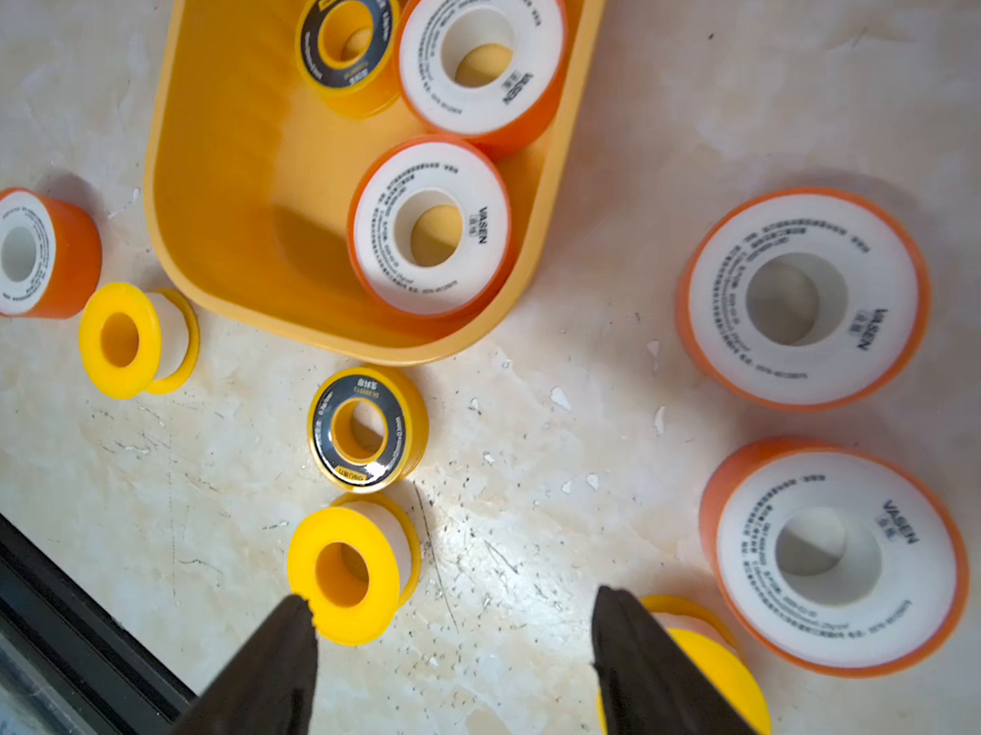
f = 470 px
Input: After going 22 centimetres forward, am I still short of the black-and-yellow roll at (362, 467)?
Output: No.
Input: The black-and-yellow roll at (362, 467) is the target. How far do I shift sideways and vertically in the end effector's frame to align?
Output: 4 centimetres to the left, 5 centimetres down.
